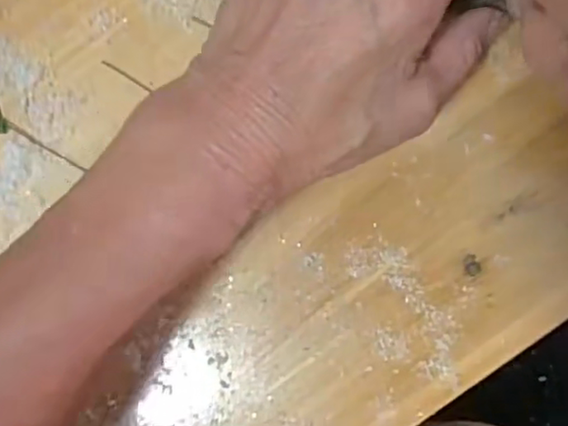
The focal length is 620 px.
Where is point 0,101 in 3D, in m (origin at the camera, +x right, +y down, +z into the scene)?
(-0.122, -0.049, 0.276)

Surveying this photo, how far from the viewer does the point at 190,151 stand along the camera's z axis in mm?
197

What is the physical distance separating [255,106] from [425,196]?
9.5 cm

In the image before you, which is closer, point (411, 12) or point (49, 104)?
point (411, 12)

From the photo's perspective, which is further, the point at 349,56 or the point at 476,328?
the point at 476,328

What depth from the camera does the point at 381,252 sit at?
0.850ft

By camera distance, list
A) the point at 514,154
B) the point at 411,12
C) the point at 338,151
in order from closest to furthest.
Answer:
the point at 411,12 < the point at 338,151 < the point at 514,154

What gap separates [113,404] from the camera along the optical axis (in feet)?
0.909

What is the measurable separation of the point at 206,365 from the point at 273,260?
0.053 meters

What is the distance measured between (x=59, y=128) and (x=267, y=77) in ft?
0.391

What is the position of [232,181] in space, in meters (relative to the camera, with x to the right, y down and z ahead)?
(-0.016, -0.010, 0.196)

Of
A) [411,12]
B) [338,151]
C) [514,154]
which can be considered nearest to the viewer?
[411,12]

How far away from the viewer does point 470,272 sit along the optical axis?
0.839 ft

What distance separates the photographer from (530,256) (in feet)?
0.832

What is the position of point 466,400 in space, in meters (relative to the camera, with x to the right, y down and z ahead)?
(0.117, 0.119, 0.394)

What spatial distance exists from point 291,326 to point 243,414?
0.042 meters

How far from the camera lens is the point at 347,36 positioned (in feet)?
0.621

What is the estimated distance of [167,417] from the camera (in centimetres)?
27.3

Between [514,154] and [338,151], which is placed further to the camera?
[514,154]

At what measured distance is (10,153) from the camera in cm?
27.4

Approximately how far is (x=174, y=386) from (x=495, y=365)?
0.136 m

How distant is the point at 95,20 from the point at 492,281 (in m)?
0.203

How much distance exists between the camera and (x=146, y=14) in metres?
0.266
